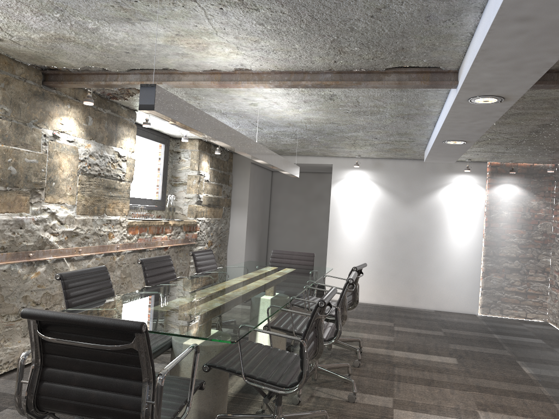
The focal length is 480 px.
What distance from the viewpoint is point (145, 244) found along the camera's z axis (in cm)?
505

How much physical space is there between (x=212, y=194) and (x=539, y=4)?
5.51 metres

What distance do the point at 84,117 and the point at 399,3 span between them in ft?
9.44

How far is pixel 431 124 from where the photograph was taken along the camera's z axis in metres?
4.47

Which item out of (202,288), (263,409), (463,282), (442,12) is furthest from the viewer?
(463,282)

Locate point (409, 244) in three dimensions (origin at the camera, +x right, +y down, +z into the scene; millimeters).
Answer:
(1881, 511, 7024)

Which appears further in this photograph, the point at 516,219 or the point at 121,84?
the point at 516,219

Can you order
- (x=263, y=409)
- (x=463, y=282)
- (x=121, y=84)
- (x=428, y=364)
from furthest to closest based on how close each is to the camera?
(x=463, y=282) → (x=428, y=364) → (x=121, y=84) → (x=263, y=409)

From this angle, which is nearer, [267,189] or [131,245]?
[131,245]

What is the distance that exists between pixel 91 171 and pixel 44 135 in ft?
2.01

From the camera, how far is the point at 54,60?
3.22 meters

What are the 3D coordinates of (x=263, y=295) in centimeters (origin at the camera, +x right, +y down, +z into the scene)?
(-10, 54, 304)

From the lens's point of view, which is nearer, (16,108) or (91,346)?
(91,346)

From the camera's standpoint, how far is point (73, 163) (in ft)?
12.8

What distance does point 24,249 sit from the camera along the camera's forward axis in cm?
342

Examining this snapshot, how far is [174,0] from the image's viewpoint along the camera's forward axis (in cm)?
216

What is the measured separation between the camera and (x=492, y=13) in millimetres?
1860

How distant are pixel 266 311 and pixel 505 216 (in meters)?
3.94

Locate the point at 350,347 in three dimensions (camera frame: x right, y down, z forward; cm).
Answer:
(60, 117, 409)

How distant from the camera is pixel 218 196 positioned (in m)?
7.09

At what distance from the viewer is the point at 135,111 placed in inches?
188

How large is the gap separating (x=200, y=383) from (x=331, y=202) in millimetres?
5381

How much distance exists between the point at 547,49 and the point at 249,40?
1.43m
